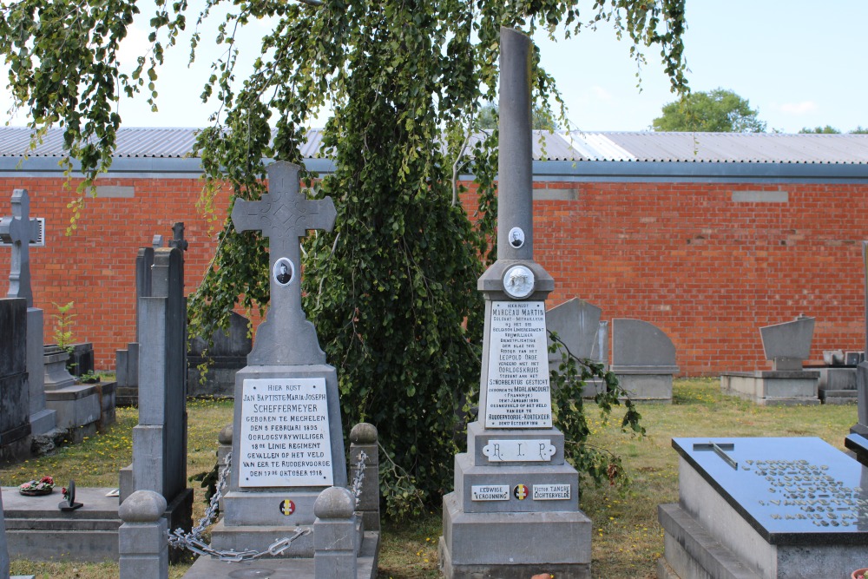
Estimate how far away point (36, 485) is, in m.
5.918
